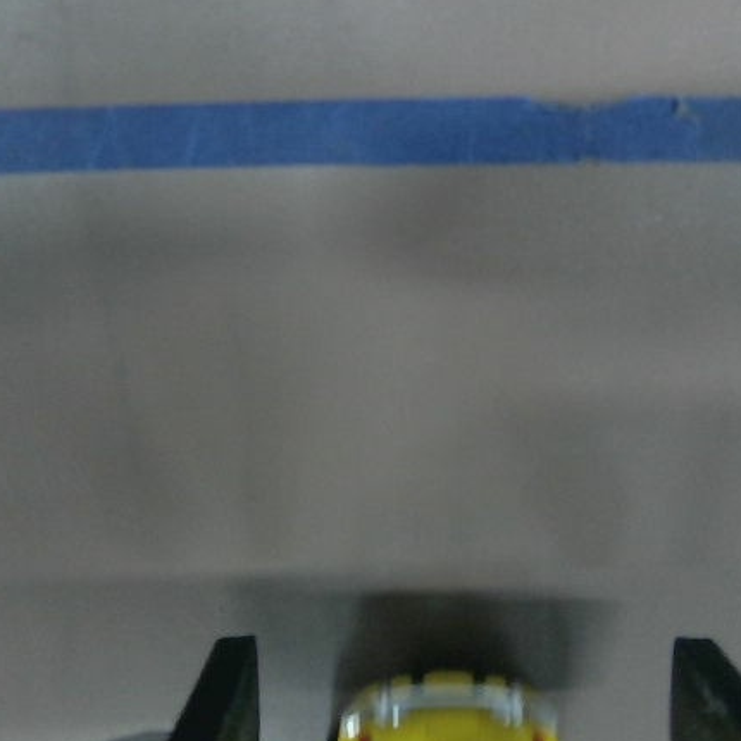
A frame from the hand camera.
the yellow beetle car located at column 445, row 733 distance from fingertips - 1.3 cm.
